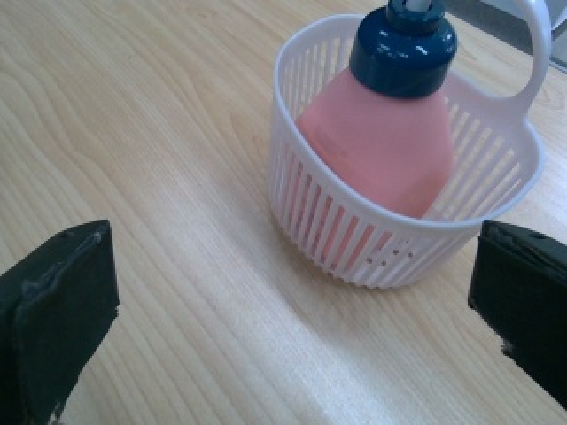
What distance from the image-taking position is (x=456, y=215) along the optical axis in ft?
0.75

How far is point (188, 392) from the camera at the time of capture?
0.634 feet

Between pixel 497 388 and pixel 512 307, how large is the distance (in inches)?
6.10

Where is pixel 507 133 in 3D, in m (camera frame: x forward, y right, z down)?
(0.185, 0.104, -0.037)

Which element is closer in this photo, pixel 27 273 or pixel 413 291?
pixel 27 273

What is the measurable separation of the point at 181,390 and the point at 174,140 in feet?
0.57

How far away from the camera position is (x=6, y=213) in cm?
24.4

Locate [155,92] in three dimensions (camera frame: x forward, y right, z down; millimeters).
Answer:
(315, -107, -100)

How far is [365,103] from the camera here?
0.513 ft

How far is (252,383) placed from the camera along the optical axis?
19.8cm

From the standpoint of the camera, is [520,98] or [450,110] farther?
[450,110]

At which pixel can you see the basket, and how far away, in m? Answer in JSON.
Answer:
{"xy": [404, 239], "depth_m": 0.161}

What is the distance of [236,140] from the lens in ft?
0.95

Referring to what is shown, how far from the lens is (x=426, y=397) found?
0.659 ft

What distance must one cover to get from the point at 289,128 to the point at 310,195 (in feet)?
0.11

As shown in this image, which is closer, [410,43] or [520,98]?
[410,43]

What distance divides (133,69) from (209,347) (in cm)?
25.1

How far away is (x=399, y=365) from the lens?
0.21m
